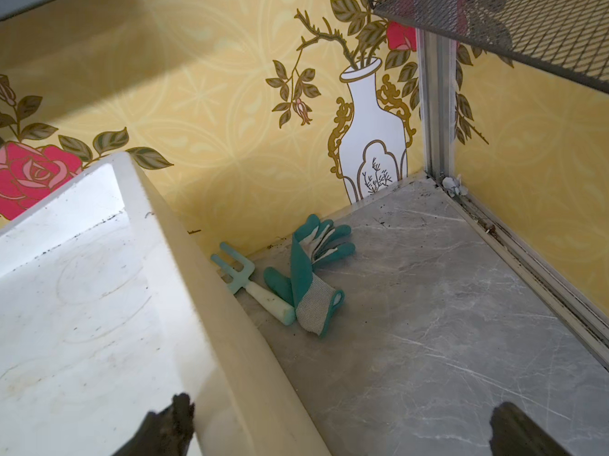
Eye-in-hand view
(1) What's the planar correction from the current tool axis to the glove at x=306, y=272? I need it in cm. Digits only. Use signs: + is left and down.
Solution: [+4, +14]
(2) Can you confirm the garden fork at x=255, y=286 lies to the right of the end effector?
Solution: No.
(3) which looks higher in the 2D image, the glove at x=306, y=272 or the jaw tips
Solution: The glove at x=306, y=272.
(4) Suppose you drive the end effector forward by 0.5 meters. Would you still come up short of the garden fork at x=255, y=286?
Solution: No.
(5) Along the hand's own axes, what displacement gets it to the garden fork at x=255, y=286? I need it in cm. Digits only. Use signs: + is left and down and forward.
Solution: [+12, +18, +33]
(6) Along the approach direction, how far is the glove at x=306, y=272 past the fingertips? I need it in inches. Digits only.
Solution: 12
